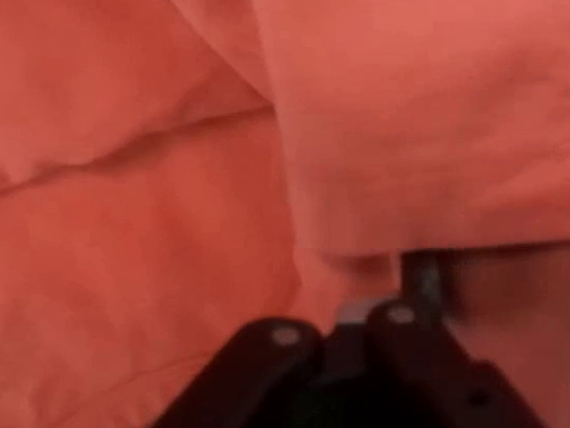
1. Does the point at column 526, row 17 or the point at column 36, row 136 sit farther from the camera?
the point at column 36, row 136
2. I wonder if the point at column 52, row 170 is further away from the camera than the point at column 550, row 163. Write 1 for yes and 0 for no.
1
3. What's the range from the camera to the point at column 365, row 367?
12.0 cm
4. How far is the point at column 350, row 240 located from the point at column 36, row 136?
7.8 cm
5. What is the direct line distance between the point at column 550, row 163 and the point at column 526, row 17?
2.6 cm
6. Depth of the point at column 517, row 20 from the viewer?
12.8 cm
